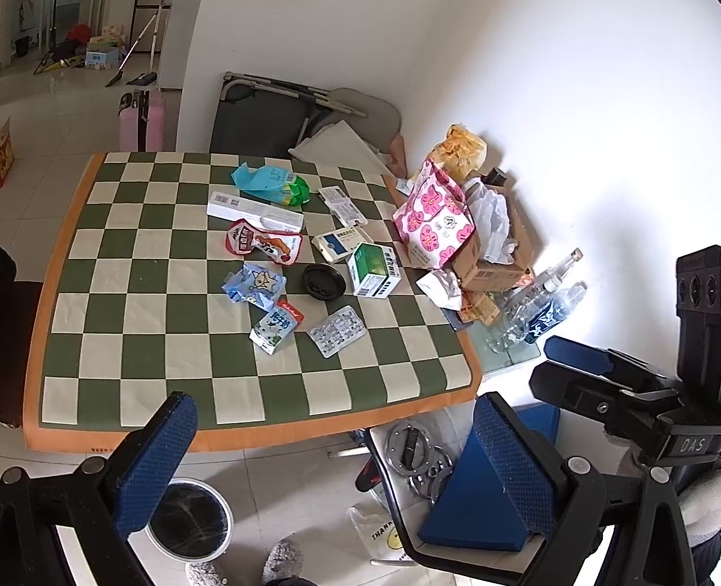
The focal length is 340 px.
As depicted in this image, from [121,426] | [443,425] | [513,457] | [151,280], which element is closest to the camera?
[513,457]

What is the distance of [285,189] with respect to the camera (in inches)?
28.56

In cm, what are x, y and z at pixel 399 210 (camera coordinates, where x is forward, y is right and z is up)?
(85.0, 10.3, 21.4)

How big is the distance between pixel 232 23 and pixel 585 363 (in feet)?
4.822

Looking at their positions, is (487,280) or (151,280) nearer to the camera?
(151,280)

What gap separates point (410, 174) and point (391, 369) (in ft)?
3.280

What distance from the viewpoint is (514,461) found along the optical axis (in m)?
0.086

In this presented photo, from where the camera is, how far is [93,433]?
0.338 metres

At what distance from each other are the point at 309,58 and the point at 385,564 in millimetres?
1946

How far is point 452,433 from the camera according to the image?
0.914 meters

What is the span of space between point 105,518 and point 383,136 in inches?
60.75

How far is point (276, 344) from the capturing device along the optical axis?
1.681 feet

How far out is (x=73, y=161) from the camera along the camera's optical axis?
1347mm

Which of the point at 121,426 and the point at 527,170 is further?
the point at 527,170

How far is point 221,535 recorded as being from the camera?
2.228 feet

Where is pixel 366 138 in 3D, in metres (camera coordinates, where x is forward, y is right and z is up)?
(1.388, 0.037, 0.687)

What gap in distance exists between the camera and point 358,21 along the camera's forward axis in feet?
3.358

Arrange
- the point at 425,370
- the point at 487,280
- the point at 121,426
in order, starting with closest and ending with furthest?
the point at 121,426 → the point at 425,370 → the point at 487,280

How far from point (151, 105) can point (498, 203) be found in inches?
59.52

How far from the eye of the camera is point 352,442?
121.0cm

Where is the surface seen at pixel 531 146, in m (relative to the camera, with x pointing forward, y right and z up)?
(0.809, 0.499, 0.415)

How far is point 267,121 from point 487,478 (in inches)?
58.77
